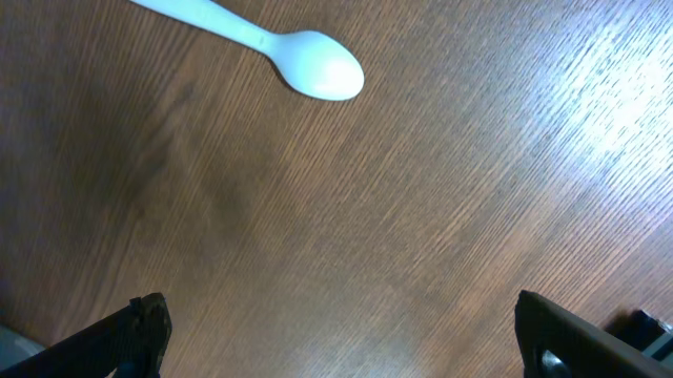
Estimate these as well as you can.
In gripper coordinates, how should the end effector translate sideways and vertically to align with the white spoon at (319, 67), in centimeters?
0.9 cm to the left and 5.3 cm up
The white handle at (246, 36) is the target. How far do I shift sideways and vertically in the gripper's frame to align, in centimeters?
5.1 cm to the left and 6.9 cm up
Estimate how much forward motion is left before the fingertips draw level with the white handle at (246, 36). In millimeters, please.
142 mm
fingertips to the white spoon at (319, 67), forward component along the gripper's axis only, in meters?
0.129 m
